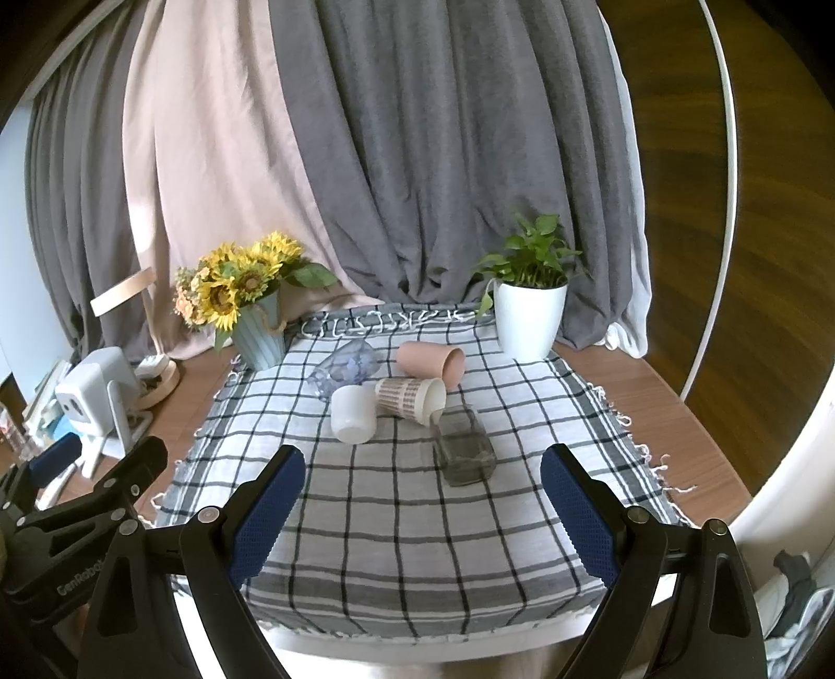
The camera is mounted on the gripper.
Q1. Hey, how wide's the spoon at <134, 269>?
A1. I don't see the spoon anywhere in the frame.

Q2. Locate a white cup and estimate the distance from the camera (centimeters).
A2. <353, 414>, 42 centimeters

